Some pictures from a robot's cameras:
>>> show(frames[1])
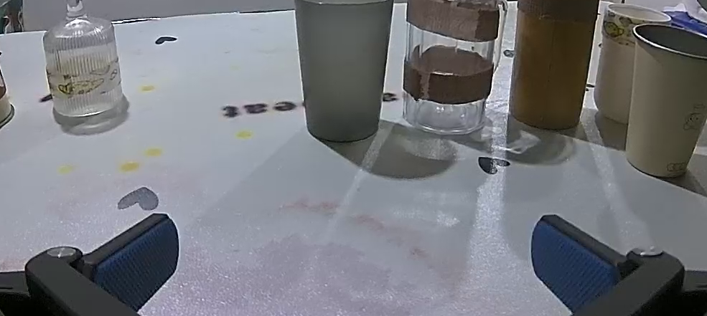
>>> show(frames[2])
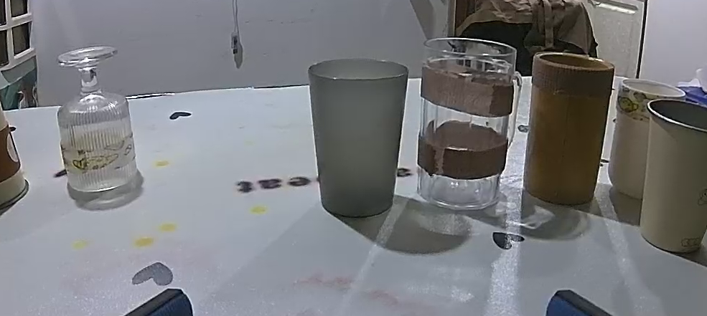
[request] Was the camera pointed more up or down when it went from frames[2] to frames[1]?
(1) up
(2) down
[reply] 2
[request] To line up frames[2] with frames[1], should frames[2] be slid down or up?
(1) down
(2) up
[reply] 2
